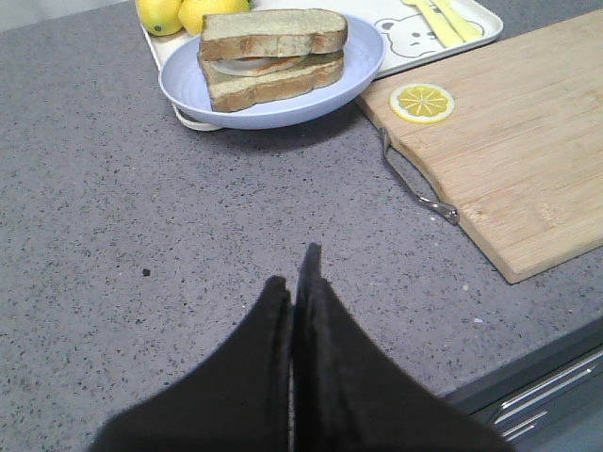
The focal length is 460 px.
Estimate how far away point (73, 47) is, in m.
0.587
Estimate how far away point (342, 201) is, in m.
0.386
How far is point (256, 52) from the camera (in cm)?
42.0
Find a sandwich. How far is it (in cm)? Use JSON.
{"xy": [267, 56], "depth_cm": 42.2}
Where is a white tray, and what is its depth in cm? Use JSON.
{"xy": [405, 28], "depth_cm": 55.6}
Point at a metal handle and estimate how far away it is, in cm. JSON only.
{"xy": [436, 206], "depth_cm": 36.6}
